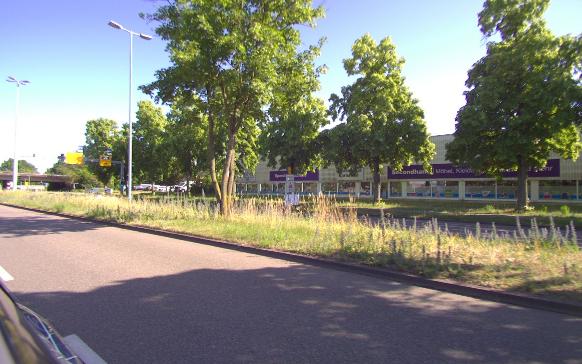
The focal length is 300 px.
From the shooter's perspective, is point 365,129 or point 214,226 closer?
point 214,226

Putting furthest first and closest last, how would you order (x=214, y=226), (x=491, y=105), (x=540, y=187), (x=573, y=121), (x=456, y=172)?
(x=456, y=172)
(x=540, y=187)
(x=491, y=105)
(x=573, y=121)
(x=214, y=226)

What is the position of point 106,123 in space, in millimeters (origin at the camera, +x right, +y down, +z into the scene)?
(-38048, -11808, 63882)

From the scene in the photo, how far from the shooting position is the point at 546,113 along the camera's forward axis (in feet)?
63.2

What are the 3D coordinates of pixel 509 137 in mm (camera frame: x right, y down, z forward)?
(13988, -2664, 18963)

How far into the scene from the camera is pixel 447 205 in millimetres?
27958

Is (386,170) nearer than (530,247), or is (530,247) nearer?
(530,247)

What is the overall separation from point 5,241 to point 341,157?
995 inches

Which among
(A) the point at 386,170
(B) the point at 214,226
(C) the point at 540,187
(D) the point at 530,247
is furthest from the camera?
(A) the point at 386,170

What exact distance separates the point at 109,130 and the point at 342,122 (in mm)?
55013

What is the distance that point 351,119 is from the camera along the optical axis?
27923 mm

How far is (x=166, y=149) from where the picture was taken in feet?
140

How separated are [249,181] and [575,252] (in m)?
44.3

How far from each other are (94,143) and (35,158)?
26332 millimetres

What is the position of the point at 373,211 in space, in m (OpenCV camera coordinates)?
(6.71, 2.27, 23.18)

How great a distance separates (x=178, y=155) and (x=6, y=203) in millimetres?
19816

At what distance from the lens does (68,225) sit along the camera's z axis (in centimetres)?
1228

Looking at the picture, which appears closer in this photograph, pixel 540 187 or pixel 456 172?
pixel 540 187

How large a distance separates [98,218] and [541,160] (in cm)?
2628

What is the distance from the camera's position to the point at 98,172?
58400 mm

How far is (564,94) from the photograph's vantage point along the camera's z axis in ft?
54.2

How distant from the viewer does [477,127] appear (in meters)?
19.1

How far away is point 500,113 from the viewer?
22447 millimetres
